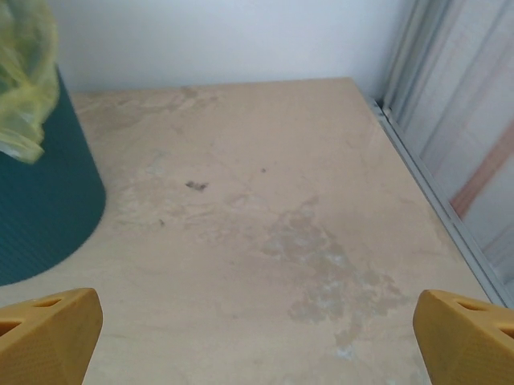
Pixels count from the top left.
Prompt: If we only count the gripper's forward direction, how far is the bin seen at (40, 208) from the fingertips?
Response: 18.9 cm

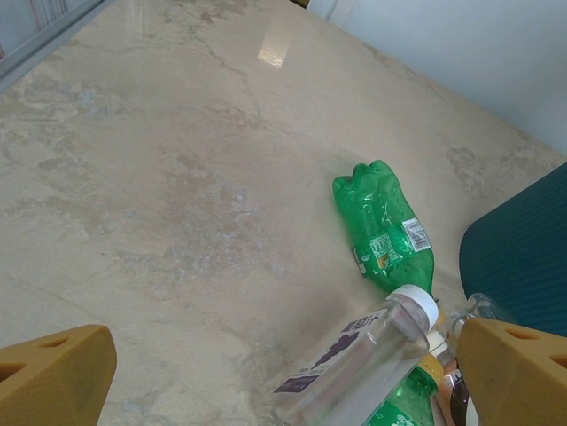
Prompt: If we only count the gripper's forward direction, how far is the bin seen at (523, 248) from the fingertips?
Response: 19.5 cm

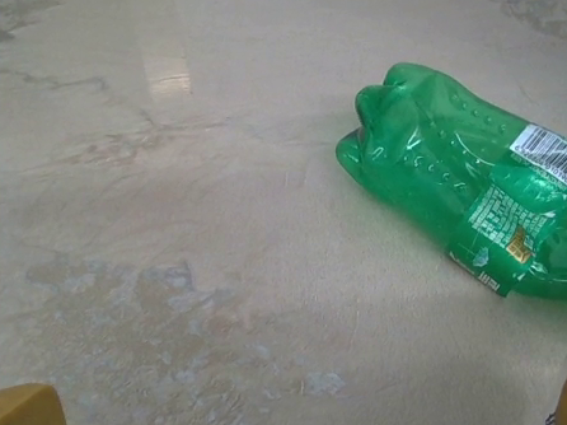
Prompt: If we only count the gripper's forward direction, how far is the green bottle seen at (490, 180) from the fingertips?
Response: 12.2 cm

